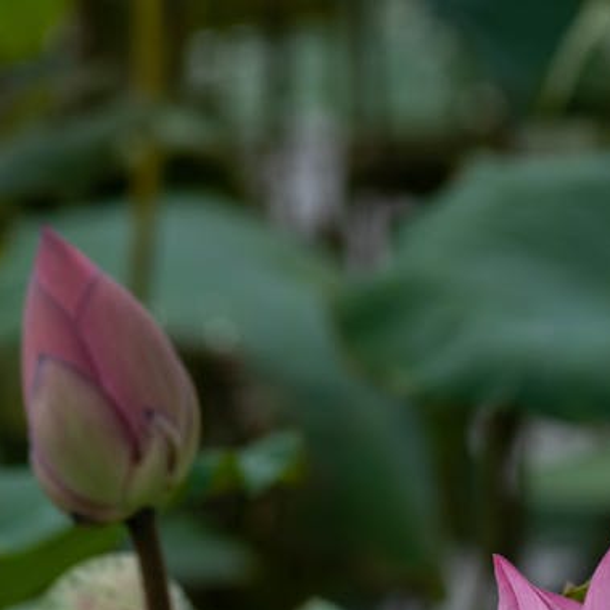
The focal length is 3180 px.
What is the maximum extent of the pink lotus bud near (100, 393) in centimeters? 10.1 centimetres
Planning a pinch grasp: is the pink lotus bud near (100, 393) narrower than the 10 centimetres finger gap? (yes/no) yes
